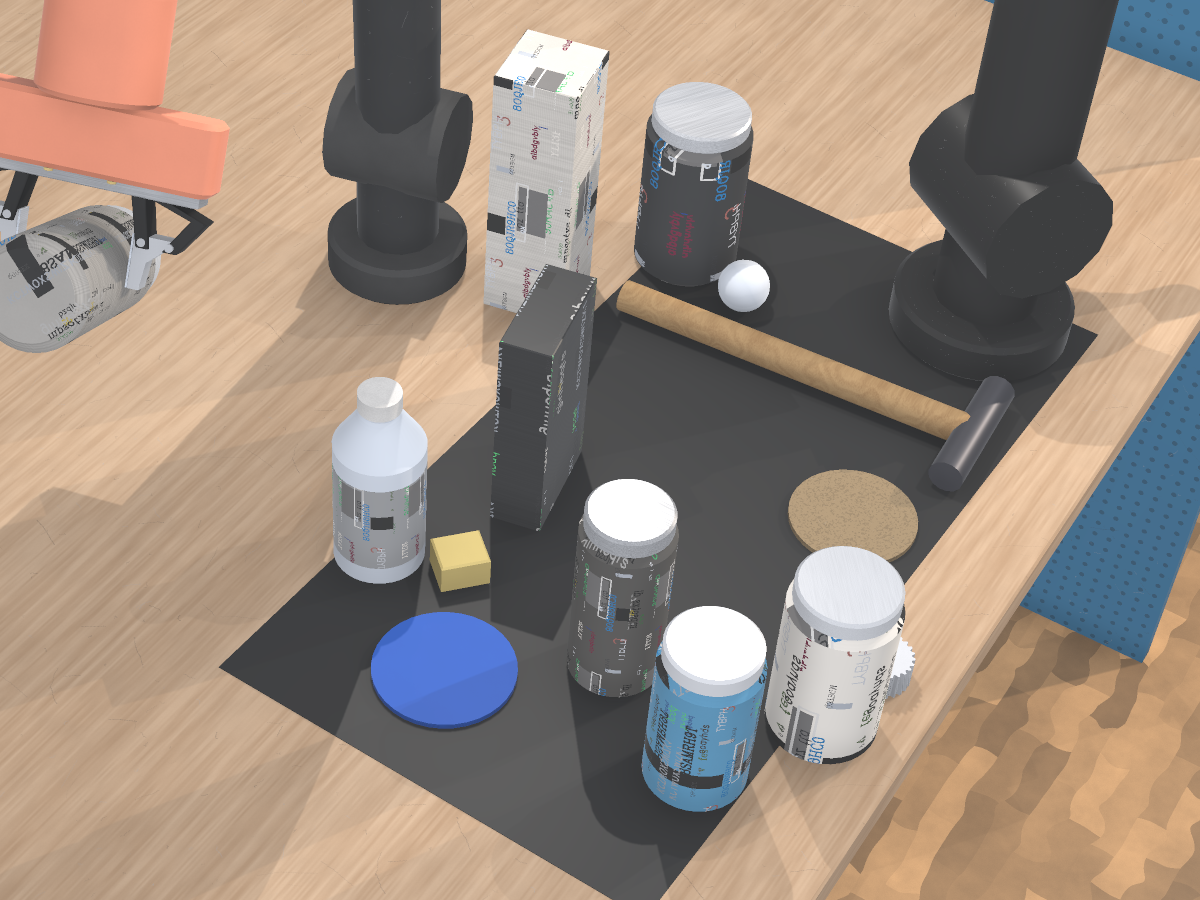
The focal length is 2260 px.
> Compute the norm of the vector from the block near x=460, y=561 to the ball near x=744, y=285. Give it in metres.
Roughly 0.36 m.
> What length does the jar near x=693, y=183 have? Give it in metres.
I'd guess 0.16 m.
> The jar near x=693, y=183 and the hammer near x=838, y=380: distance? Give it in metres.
Best guess: 0.19 m.
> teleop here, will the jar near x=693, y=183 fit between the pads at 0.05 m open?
No.
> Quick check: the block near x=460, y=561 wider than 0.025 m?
Yes.
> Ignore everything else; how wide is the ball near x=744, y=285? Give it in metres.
About 0.04 m across.
